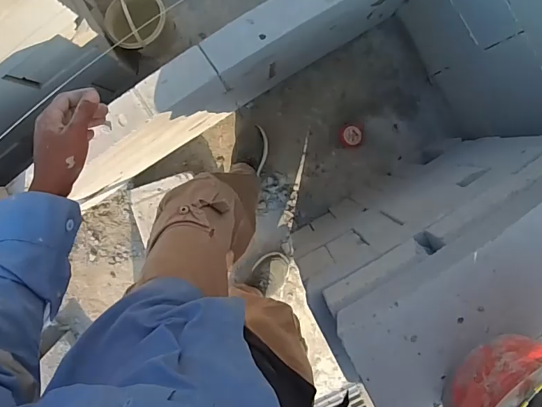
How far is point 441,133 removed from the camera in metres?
1.30

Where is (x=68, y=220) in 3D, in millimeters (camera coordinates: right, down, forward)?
(-224, 19, 440)

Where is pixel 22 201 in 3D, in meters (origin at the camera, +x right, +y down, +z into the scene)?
(-0.269, -0.003, 0.411)

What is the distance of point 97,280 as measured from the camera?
4.423 feet

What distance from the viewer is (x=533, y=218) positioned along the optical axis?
0.53 meters

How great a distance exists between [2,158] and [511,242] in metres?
1.27

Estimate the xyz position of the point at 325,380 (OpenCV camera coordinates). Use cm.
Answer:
(20.4, 61.1, 139.9)

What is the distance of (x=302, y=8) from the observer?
0.73 metres

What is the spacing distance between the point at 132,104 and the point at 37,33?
0.788 feet

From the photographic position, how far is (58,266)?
421 mm

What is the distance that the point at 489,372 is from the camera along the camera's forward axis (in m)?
0.46

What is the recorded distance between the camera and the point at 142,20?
1.06 metres

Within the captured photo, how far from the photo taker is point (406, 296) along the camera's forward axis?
544 mm

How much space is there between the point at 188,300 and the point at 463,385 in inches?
15.46

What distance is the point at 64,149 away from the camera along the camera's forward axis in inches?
17.29
